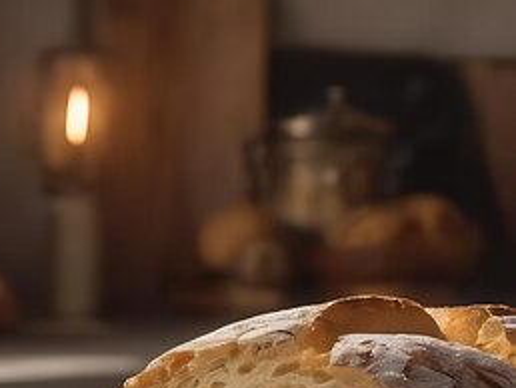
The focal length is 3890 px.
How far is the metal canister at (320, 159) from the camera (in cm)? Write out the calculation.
Opposite edges: (261, 202), (388, 122)
True span: about 23.3 cm
Span in the image = sqrt((388 - 261)^2 + (202 - 122)^2) = 150 px
Distance from the camera = focal length * true span / span in the image = 3890 * 23.3 / 150 = 604.2 cm
